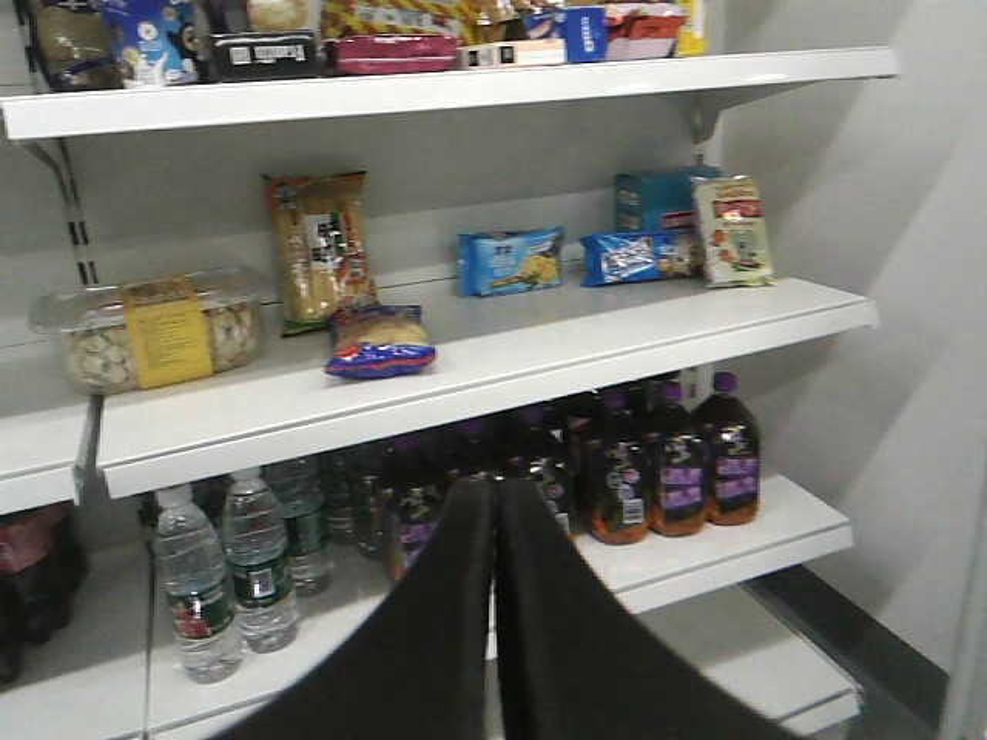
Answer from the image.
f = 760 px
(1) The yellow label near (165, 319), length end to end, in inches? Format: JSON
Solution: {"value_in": 4.5}
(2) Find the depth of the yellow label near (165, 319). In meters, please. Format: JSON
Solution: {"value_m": 0.788}
